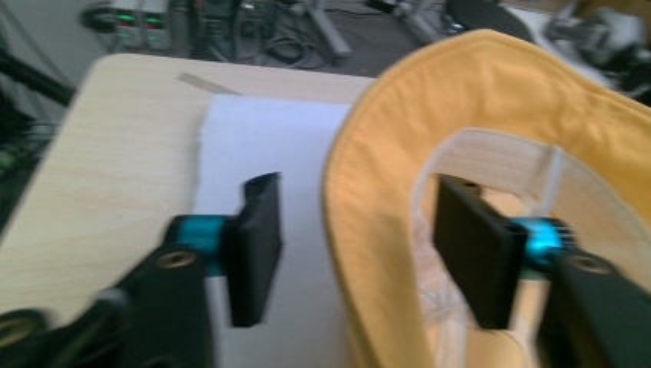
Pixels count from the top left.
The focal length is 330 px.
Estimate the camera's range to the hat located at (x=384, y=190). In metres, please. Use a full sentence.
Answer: The depth of the hat located at (x=384, y=190) is 0.114 metres.
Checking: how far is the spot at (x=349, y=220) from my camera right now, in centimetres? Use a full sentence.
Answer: The spot at (x=349, y=220) sits 9.8 centimetres from the camera.
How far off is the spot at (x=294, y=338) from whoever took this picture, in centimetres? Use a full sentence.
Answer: The depth of the spot at (x=294, y=338) is 15.8 centimetres.
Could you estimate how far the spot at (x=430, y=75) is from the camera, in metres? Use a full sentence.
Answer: The camera is separated from the spot at (x=430, y=75) by 0.135 metres.
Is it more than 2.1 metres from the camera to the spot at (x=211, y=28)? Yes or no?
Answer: no
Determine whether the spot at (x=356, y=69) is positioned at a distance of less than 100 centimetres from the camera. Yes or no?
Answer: no
